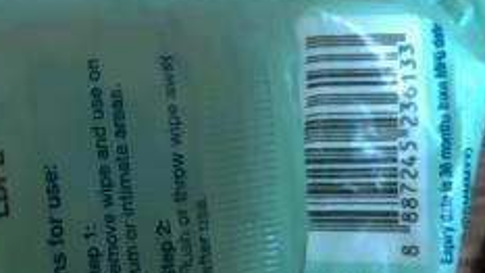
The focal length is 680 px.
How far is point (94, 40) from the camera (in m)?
0.075
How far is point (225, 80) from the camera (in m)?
0.075
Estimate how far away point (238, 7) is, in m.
0.079
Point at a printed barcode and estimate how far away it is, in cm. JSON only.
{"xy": [354, 78], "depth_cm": 7.7}
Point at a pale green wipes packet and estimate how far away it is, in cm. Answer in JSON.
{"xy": [159, 128], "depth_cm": 7.4}
